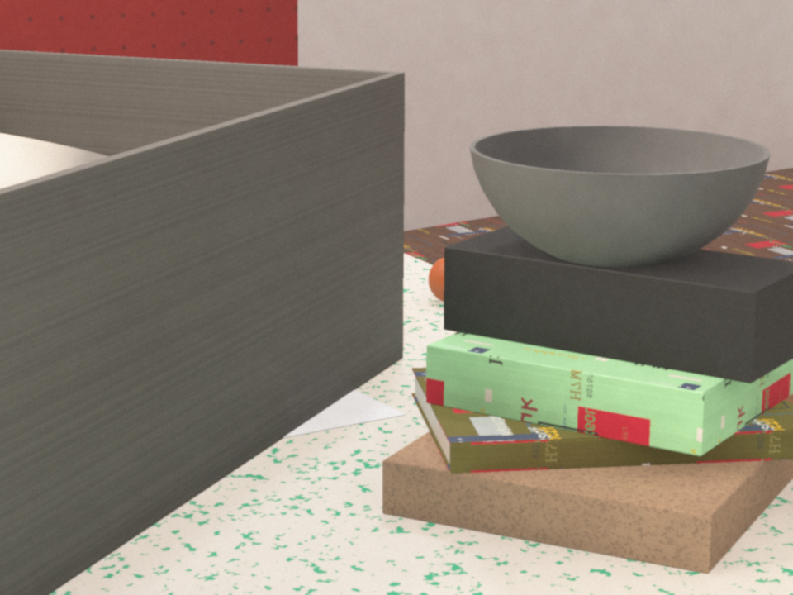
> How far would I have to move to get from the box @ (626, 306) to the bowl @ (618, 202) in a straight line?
roughly 7.5 cm
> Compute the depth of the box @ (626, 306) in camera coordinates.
roughly 108.1 cm
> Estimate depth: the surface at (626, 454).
roughly 107.6 cm
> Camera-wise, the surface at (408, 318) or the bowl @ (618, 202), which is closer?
the bowl @ (618, 202)
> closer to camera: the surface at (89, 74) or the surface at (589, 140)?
the surface at (589, 140)
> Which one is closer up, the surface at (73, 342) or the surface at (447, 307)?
the surface at (73, 342)
